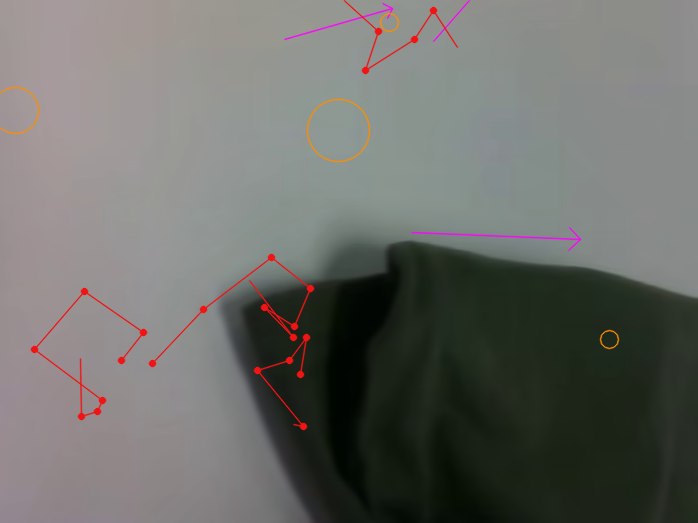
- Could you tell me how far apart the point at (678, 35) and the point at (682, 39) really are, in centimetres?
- 0.4 cm
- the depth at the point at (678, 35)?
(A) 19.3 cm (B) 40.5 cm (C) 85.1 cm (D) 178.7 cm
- B
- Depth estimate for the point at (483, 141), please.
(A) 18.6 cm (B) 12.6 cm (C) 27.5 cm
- C
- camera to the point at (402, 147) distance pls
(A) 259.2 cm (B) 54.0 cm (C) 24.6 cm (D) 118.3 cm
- C
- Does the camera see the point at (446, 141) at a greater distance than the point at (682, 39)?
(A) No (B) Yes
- A
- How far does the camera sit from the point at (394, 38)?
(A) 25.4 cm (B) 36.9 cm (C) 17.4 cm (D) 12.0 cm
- A
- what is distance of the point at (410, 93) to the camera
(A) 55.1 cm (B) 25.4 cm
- B
